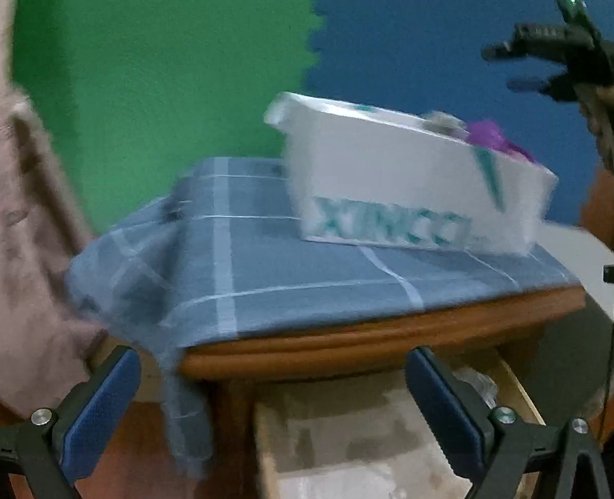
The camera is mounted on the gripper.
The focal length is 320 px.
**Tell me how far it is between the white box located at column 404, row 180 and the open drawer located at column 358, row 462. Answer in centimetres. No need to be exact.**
31 cm

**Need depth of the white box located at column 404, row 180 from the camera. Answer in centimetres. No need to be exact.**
26 cm

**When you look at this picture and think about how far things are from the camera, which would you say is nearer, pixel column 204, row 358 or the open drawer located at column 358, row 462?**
pixel column 204, row 358

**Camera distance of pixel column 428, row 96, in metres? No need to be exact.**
0.54 m

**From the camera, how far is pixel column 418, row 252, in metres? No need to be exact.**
0.29 m

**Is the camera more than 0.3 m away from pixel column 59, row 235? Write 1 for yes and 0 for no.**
1

